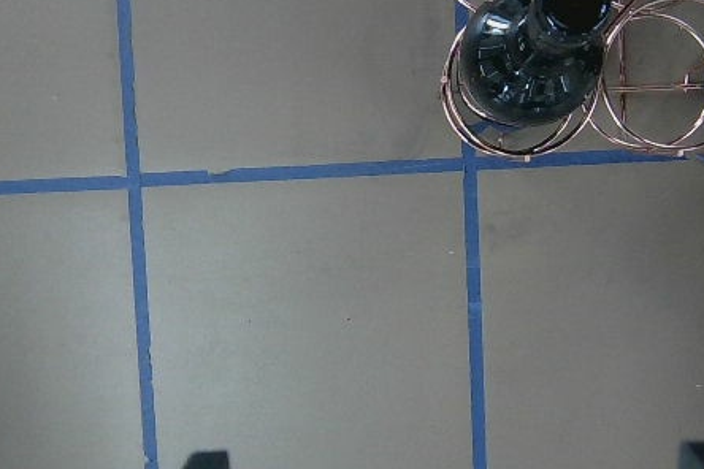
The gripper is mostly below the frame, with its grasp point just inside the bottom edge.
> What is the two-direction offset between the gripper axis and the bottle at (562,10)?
Right by 5 cm; up by 11 cm
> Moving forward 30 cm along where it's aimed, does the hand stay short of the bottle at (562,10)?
No
